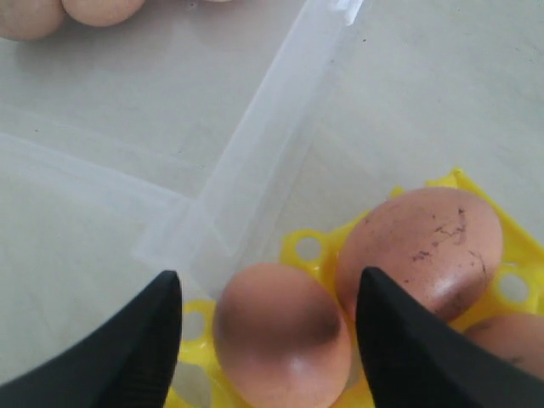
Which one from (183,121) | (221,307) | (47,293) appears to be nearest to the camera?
(221,307)

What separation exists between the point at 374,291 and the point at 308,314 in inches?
1.41

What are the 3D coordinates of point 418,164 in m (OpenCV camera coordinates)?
(0.076, -0.011, 0.216)

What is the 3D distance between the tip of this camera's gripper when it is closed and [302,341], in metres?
0.017

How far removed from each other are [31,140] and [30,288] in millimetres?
91

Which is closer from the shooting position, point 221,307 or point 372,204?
point 221,307

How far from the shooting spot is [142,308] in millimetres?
94

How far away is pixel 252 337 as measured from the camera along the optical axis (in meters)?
0.127

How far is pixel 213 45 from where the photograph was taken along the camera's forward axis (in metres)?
0.271

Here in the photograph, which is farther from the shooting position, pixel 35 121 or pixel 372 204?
pixel 35 121

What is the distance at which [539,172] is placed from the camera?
20.8cm

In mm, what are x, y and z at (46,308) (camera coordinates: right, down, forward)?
(-105, 57, 198)

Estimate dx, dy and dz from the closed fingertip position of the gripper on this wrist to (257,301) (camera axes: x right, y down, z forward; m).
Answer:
(-0.004, 0.004, 0.012)

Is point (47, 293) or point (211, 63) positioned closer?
point (47, 293)

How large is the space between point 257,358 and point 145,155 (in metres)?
0.146

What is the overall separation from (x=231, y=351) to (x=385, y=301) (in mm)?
58

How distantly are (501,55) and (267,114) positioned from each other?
0.461ft

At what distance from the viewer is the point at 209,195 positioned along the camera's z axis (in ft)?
0.717

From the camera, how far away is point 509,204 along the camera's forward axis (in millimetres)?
201

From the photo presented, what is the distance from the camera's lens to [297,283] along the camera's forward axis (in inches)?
5.41

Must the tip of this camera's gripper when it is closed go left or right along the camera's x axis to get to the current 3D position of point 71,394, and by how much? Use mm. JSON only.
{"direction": "left", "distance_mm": 30}

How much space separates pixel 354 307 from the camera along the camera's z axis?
0.139 meters

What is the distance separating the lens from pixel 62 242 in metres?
0.214

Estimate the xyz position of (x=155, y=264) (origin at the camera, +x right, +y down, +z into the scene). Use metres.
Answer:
(-0.056, 0.038, 0.203)

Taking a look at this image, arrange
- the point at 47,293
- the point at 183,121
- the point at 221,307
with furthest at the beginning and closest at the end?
the point at 183,121
the point at 47,293
the point at 221,307

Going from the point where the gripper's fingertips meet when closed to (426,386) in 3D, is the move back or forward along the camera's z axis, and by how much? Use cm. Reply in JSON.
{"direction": "back", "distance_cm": 5.1}

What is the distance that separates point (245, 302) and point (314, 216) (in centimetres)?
8.3
